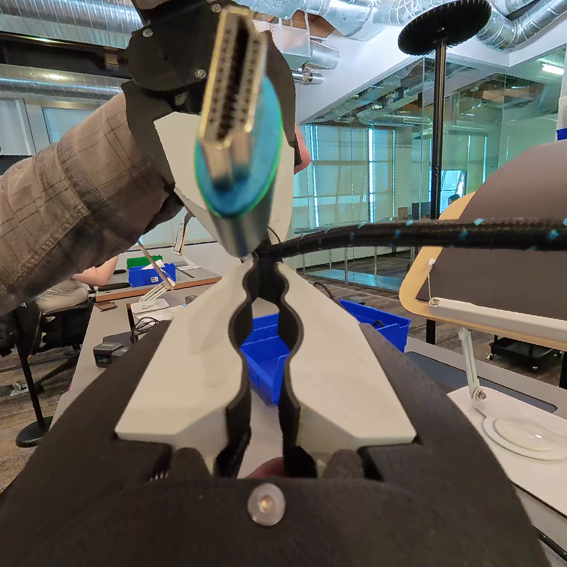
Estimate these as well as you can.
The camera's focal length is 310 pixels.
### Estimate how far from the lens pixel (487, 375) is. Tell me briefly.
About 57.4cm.

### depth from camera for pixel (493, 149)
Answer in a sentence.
Its depth is about 519.0cm.

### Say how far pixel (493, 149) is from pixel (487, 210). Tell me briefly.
Best guess: 594.8cm.

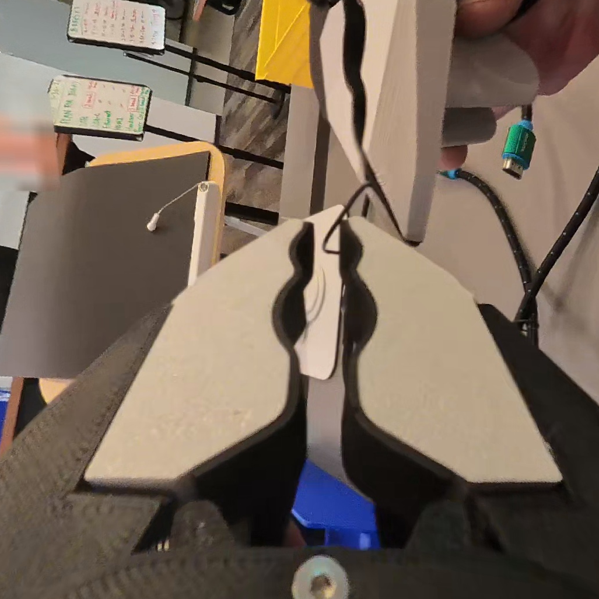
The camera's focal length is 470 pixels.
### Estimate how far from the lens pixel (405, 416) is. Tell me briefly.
About 7.2cm.

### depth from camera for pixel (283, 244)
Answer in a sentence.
Its depth is about 11.2cm.

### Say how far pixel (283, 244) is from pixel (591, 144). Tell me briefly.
Best guess: 28.0cm.

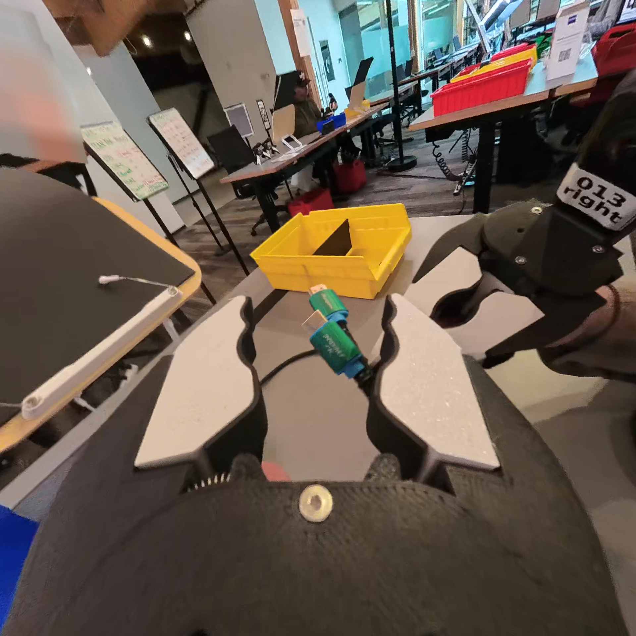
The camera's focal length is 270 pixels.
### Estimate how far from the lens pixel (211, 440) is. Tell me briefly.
About 6.3cm.

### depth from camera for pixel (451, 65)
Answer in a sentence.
Its depth is about 494.4cm.

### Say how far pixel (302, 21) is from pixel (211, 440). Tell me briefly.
Best guess: 517.6cm.

